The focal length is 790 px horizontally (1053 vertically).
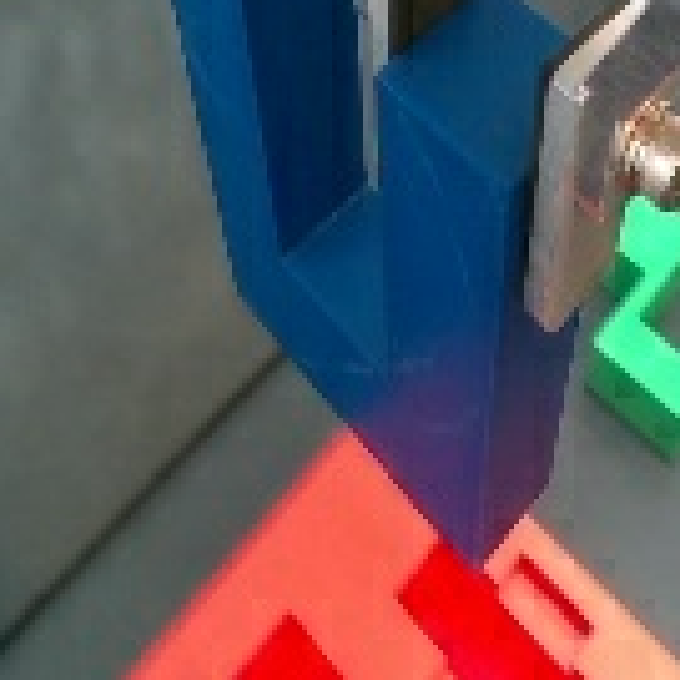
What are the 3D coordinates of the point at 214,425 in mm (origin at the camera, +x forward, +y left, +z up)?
(468, 71, -37)

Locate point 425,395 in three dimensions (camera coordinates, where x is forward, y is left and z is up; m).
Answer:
(0.182, -0.020, -0.010)

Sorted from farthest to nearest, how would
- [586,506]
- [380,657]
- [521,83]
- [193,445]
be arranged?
1. [193,445]
2. [586,506]
3. [380,657]
4. [521,83]

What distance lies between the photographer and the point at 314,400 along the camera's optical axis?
46.9 cm

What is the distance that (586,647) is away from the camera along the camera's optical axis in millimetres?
323

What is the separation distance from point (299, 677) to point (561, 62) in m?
0.297

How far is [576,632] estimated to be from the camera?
1.094ft

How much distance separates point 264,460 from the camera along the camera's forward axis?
45.3 cm

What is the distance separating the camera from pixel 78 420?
43.1cm

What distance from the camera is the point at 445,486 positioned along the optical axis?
7.58 inches

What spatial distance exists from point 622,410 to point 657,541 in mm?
62

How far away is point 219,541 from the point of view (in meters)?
0.431

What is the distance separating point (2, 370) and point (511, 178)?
0.348 m

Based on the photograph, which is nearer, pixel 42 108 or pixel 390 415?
pixel 390 415

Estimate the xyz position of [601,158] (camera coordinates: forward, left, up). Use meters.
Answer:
(0.116, -0.040, 0.021)

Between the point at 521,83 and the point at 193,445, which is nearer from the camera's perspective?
the point at 521,83

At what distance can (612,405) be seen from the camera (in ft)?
1.446

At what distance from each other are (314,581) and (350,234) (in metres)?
0.167

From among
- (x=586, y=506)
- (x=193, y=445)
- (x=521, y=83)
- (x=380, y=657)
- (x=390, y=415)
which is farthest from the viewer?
(x=193, y=445)

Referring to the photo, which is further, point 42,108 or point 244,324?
point 244,324

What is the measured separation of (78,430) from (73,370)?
2.4cm

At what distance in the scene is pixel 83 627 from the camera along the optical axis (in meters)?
0.417

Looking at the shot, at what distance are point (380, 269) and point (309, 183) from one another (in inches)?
1.00
